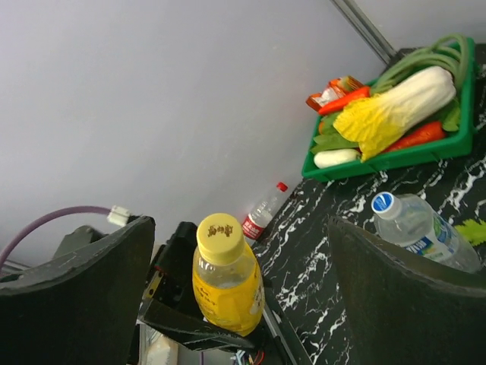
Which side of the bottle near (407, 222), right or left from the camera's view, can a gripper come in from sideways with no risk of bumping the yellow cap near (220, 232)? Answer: right
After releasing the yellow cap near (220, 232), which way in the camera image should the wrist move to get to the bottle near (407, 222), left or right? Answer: right
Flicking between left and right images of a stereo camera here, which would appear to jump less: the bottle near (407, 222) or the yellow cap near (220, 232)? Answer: the bottle
